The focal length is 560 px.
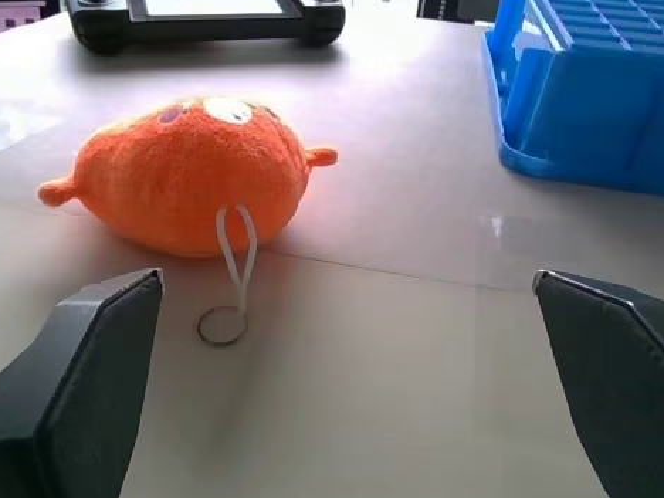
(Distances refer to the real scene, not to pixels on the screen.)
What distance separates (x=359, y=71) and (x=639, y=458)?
386 millimetres

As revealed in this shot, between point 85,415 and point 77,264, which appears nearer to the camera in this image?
point 85,415

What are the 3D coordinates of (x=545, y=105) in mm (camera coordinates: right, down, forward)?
(109, -74, 293)

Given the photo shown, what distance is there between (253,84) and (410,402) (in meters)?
0.283

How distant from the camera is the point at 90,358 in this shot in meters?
0.068

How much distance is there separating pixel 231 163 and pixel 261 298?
49 millimetres

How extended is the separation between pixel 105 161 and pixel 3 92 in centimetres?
18.6

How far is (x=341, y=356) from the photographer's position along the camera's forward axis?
17.9cm

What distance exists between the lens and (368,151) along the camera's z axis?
1.018 ft

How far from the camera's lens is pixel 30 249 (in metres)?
0.208

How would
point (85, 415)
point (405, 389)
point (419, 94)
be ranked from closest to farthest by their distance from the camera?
point (85, 415) < point (405, 389) < point (419, 94)

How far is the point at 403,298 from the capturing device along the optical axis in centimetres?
20.7

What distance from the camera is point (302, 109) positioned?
352mm

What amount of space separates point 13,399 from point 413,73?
41.5cm

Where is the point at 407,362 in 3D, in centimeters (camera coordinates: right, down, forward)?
(2.4, 3.7, 18.0)

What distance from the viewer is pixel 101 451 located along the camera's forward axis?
6.9 cm

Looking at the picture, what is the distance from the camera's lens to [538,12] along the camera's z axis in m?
0.353

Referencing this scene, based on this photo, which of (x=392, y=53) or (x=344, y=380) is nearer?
(x=344, y=380)

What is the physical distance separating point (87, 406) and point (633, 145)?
0.302 meters

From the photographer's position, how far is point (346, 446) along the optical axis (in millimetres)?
151

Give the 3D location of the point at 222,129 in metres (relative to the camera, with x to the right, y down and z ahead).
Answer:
(-0.039, -0.042, 0.196)

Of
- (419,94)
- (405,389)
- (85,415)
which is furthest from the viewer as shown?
(419,94)
